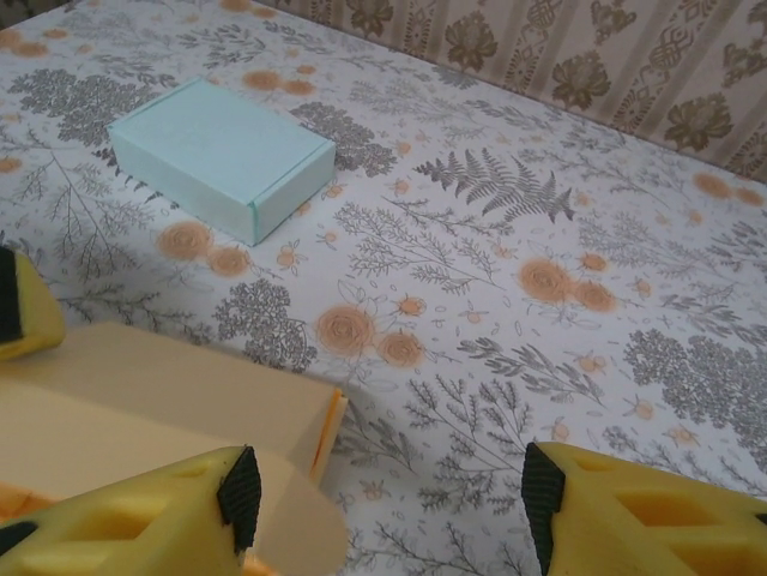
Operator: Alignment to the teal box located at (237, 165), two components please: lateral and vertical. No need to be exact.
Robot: 11 centimeters left and 0 centimeters up
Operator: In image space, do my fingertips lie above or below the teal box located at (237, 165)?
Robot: below
